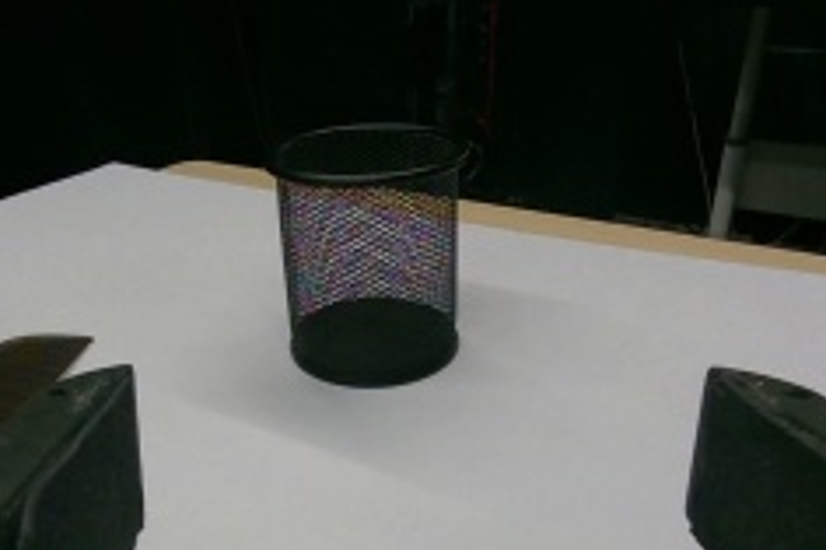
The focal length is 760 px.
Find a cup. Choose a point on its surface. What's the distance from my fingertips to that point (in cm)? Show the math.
Where the fingertips would meet: at (408, 407), depth: about 11.2 cm
Cup: at (369, 176), depth: about 29.8 cm
Forward = object depth - fingertip depth = 29.8 - 11.2 = 18.6 cm
Right of the fingertips: about -0.1 cm
Down from the fingertips: about -7.9 cm
Total distance = sqrt(forward^2 + right^2 + down^2) = sqrt(18.6^2 + (-0.1)^2 + (-7.9)^2) = 20.2 cm
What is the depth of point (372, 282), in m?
0.320
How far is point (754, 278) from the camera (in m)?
0.420
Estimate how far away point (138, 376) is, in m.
0.364
